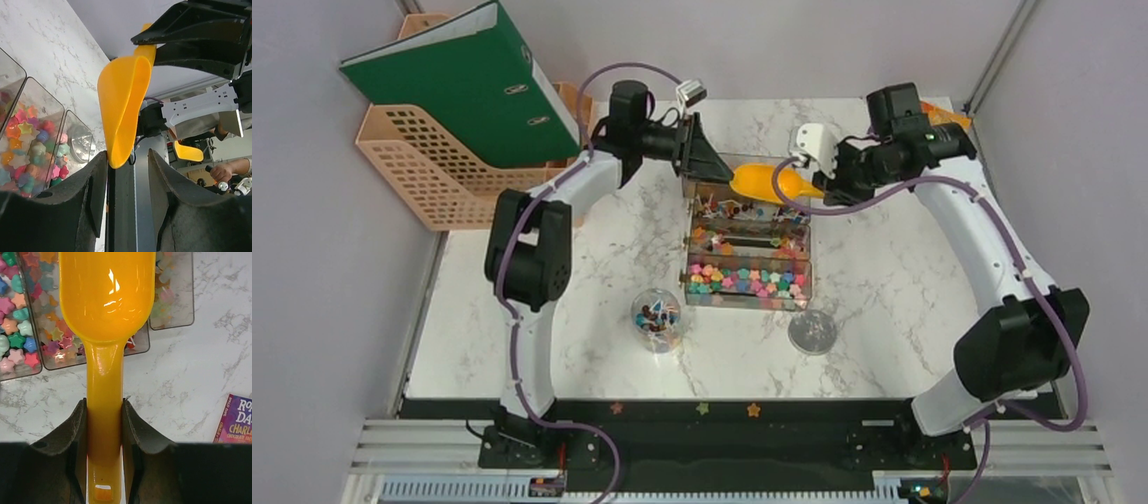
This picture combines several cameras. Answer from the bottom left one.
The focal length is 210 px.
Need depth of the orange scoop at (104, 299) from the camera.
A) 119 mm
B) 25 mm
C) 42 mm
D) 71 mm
A) 119 mm
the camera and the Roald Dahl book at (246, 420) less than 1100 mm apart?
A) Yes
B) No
A) Yes
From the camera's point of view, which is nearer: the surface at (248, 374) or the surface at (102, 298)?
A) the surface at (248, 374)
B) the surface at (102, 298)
B) the surface at (102, 298)
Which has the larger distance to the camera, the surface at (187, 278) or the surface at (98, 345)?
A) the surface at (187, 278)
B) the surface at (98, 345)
A) the surface at (187, 278)
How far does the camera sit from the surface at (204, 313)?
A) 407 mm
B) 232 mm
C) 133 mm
A) 407 mm
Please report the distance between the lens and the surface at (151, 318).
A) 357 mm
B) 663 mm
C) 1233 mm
A) 357 mm
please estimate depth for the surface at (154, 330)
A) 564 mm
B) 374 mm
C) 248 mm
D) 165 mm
B) 374 mm
